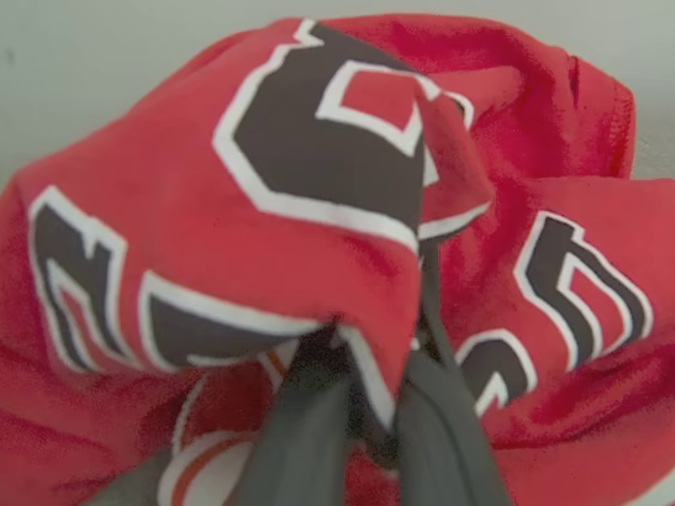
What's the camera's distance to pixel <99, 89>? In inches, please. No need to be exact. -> 17
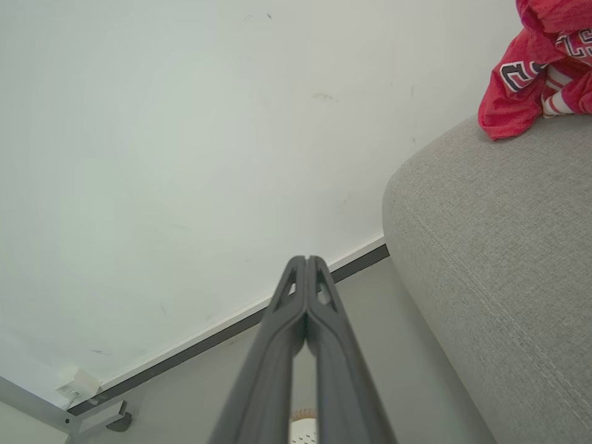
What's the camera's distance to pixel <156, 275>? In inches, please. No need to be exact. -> 30
